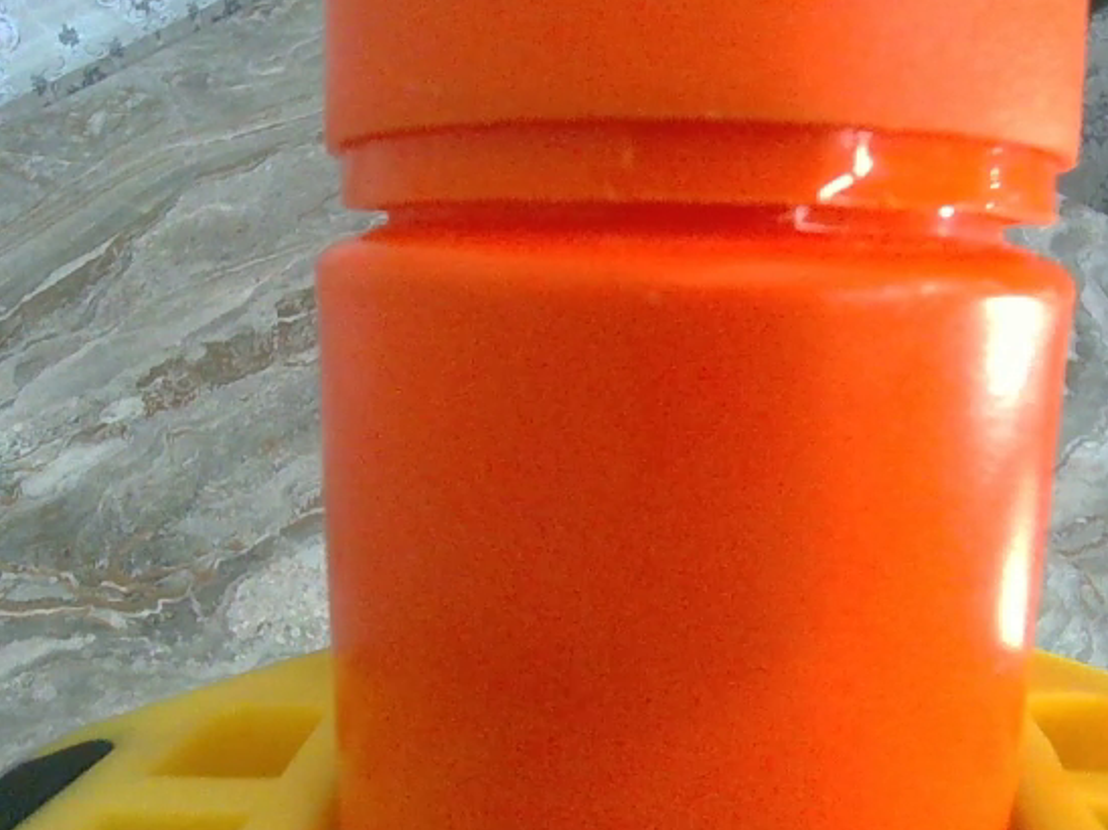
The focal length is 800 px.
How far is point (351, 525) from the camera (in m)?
0.055
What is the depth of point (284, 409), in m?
0.364
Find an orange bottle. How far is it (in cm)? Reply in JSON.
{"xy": [693, 347], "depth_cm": 4.5}
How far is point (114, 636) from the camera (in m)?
0.292
